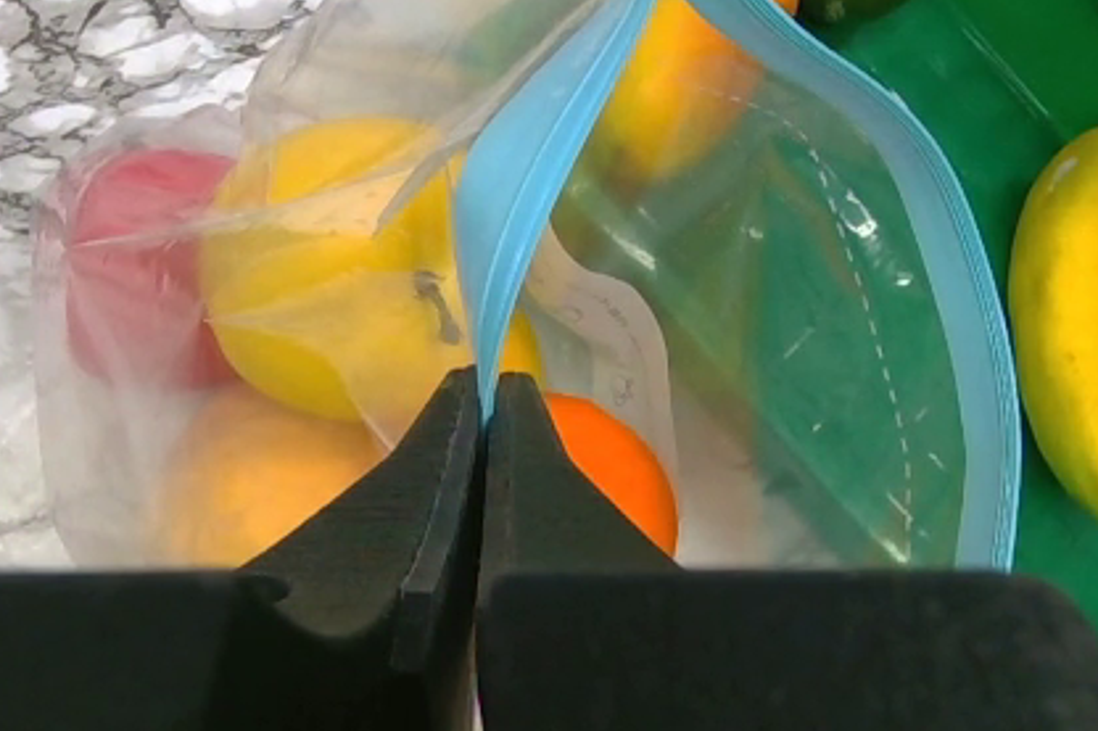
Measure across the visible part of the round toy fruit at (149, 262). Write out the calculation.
Real span ~ 7.5 cm
Edges: (149, 151), (149, 383)
Span in pixels = 383 - 151 = 232 px
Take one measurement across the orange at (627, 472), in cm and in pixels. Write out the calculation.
Real span ~ 4.8 cm
Edges: (548, 393), (677, 522)
Span in pixels = sqrt((677 - 548)**2 + (522 - 393)**2) = 182 px
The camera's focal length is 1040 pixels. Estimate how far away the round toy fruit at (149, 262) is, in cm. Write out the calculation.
Distance from the camera = focal length * real span / span in pixels = 1040 * 7.5 / 232 = 33.6 cm
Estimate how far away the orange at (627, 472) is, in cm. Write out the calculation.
Distance from the camera = focal length * real span / span in pixels = 1040 * 4.8 / 182 = 27.4 cm
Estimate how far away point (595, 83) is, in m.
0.135
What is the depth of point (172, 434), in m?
0.323
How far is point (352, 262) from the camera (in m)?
0.231
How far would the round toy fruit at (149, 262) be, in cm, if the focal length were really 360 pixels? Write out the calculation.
Distance from the camera = focal length * real span / span in pixels = 360 * 7.5 / 232 = 11.6 cm
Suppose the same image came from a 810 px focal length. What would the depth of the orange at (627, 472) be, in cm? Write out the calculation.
Distance from the camera = focal length * real span / span in pixels = 810 * 4.8 / 182 = 21.4 cm
